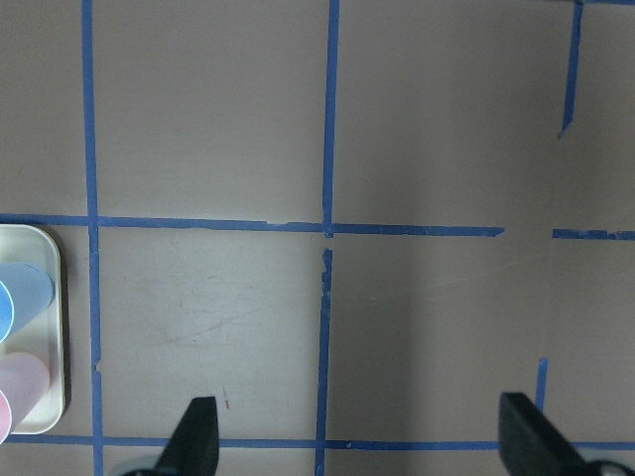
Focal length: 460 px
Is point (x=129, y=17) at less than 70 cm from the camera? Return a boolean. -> True
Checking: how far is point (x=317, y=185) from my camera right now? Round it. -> Roughly 47 cm
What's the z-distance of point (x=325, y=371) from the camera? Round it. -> Roughly 49 cm
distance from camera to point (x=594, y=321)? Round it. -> Roughly 50 cm
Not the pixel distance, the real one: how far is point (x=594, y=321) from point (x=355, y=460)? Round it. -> Roughly 30 cm
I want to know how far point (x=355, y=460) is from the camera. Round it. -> Roughly 51 cm
